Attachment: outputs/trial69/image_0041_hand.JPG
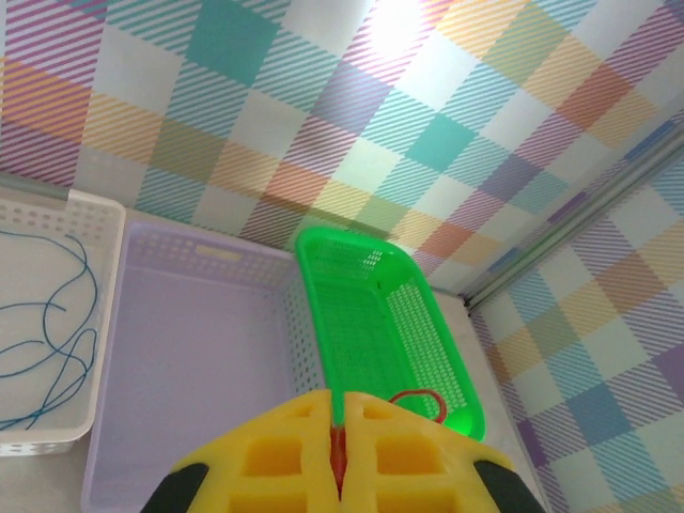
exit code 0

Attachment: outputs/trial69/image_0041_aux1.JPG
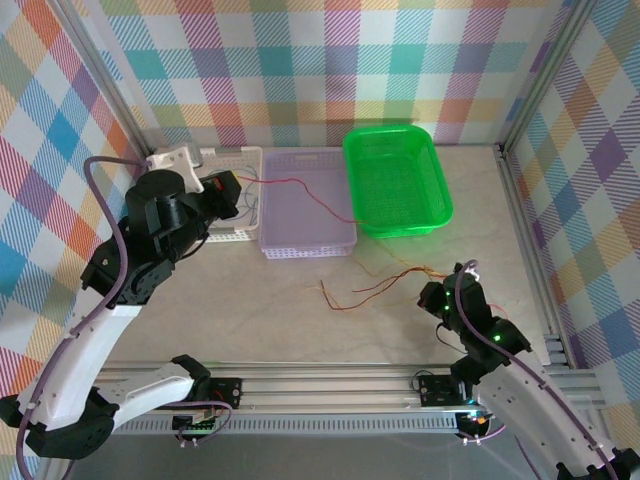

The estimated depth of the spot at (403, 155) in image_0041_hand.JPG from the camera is 67.8 centimetres.
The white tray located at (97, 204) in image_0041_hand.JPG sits 51.8 centimetres from the camera.
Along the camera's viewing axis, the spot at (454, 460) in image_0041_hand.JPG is 6.4 centimetres out.
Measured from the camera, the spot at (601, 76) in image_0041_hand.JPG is 62.5 centimetres away.
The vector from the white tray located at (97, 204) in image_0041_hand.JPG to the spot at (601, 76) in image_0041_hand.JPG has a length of 73.4 centimetres.
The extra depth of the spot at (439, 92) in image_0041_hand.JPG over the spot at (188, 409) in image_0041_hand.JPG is 10.5 centimetres.
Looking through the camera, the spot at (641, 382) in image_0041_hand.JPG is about 71.0 centimetres away.
